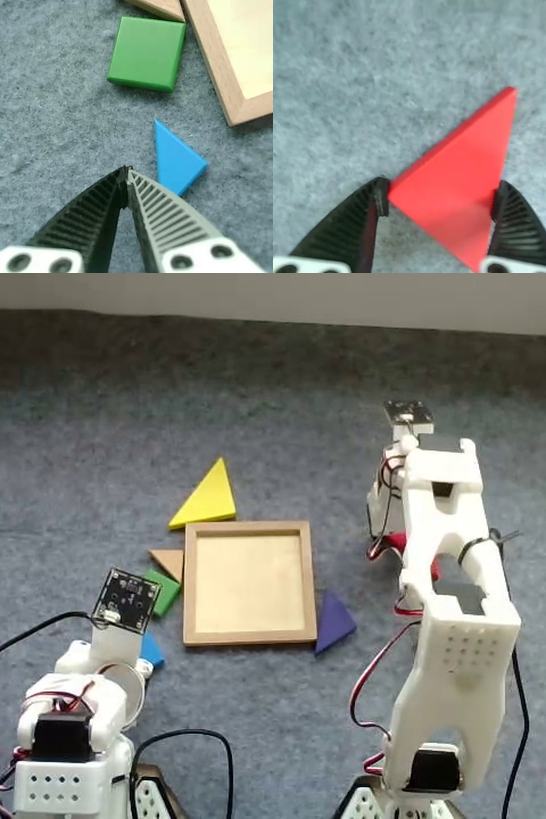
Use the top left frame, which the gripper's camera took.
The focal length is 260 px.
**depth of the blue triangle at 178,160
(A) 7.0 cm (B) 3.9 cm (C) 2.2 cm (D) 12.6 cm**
D

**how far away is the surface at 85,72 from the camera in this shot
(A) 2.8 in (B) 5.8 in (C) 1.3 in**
B

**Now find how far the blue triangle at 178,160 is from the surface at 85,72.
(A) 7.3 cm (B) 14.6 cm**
A

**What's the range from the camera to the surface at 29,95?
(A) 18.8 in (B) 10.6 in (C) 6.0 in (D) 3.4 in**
C

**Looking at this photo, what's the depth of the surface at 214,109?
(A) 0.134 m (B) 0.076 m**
A

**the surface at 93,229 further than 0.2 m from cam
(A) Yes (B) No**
B

